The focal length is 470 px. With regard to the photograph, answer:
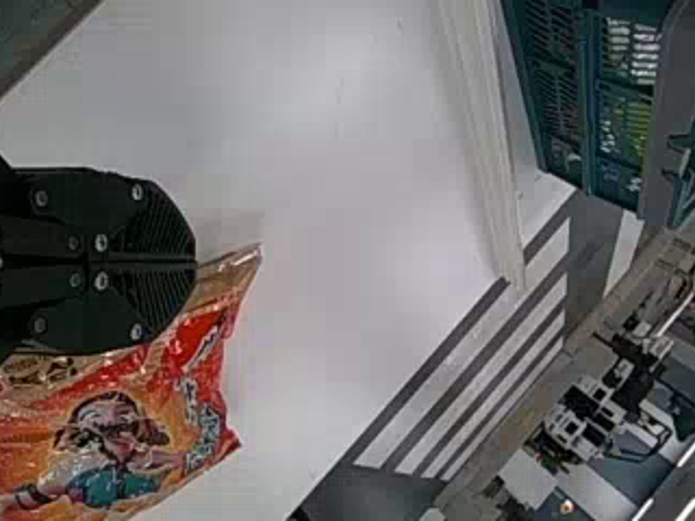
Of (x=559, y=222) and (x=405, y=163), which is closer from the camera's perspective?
(x=405, y=163)

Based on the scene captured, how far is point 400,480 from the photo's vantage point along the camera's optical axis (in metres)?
4.22

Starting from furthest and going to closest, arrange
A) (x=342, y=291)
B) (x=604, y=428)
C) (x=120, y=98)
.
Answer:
(x=604, y=428), (x=342, y=291), (x=120, y=98)

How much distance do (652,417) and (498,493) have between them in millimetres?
4351

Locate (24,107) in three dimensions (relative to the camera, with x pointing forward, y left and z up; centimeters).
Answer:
(20.7, 14.4, 6.8)

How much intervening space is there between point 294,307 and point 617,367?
360.72 inches

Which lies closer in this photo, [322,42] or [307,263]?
[322,42]

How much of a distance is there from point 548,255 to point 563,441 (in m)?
6.27

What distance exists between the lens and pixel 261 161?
1.014ft

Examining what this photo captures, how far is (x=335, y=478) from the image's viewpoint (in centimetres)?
305.1

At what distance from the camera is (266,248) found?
35.4 centimetres

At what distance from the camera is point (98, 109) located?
0.745ft

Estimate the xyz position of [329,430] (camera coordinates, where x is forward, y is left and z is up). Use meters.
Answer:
(0.601, 0.024, -0.217)

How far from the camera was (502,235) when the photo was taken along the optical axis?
57.8 centimetres

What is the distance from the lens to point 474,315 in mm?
3109

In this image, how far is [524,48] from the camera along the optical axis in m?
0.41

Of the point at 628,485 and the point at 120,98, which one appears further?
the point at 628,485

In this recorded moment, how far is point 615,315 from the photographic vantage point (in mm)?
6570

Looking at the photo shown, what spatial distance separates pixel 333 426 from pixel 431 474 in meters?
4.87

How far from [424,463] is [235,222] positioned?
4623 mm

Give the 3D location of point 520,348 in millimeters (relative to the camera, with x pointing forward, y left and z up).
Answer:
(4467, -1628, -830)

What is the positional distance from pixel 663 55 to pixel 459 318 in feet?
1.44

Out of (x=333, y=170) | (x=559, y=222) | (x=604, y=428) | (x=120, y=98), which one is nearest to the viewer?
(x=120, y=98)
